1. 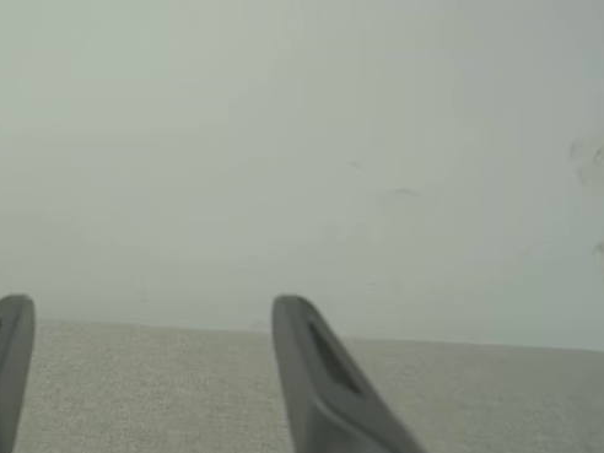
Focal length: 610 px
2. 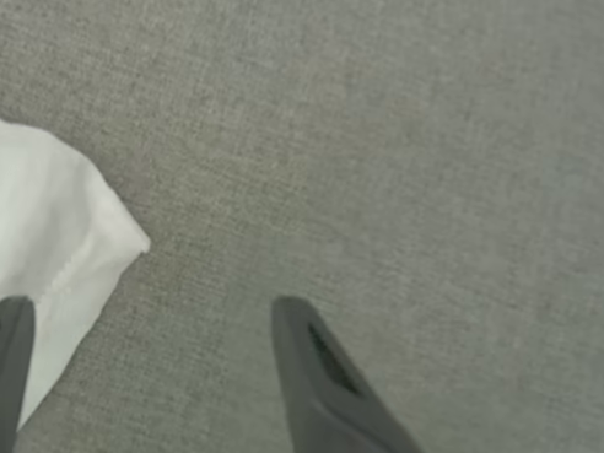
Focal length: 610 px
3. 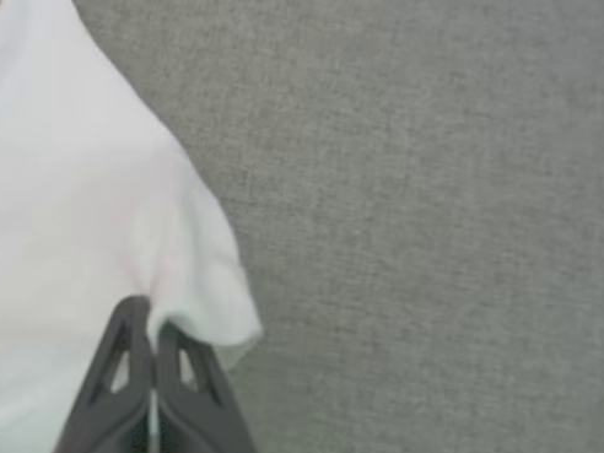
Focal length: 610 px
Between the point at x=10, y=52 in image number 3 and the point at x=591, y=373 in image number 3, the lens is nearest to the point at x=10, y=52 in image number 3.
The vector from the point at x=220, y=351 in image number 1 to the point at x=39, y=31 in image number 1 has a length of 14.9 inches.
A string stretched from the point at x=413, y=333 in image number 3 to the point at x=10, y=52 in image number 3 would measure 5.0 inches.
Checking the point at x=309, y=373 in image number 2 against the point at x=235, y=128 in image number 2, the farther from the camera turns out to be the point at x=235, y=128 in image number 2.
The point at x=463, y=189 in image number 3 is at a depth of 7.2 inches.
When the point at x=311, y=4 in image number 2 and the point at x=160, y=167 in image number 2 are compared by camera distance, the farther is the point at x=311, y=4 in image number 2.
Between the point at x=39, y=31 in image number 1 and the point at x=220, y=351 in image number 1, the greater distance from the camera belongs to the point at x=39, y=31 in image number 1.
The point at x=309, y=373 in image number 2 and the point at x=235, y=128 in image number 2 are 3.8 inches apart.
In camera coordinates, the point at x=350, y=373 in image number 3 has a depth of 6.2 inches.
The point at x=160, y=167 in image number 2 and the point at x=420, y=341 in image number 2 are 3.6 inches apart.
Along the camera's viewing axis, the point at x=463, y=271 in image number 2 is 7.6 inches out.
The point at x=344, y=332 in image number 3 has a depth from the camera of 6.3 inches.
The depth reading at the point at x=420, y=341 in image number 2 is 7.3 inches.
